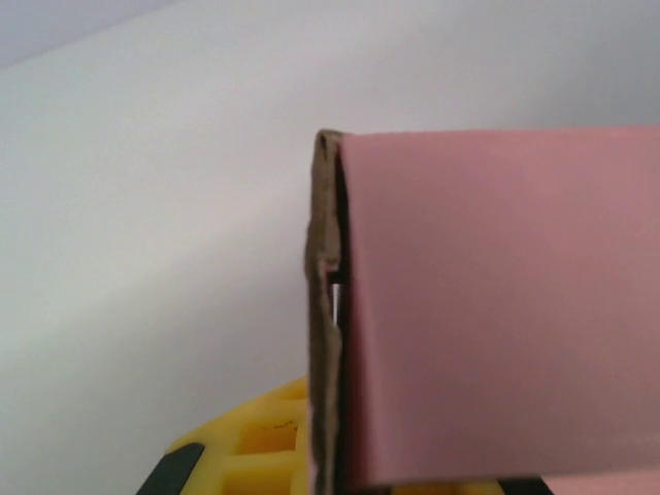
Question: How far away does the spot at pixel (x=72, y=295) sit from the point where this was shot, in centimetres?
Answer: About 19.7 cm

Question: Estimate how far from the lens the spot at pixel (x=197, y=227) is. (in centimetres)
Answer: About 21.6 cm

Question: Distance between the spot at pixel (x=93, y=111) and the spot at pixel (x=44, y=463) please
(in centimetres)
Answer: About 24.9 cm

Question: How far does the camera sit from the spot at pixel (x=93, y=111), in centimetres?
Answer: About 30.2 cm

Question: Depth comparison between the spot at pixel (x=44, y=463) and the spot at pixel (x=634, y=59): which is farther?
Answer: The spot at pixel (x=634, y=59)

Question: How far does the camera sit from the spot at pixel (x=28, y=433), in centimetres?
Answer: About 15.7 cm

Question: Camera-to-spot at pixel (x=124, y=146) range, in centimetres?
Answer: About 27.0 cm

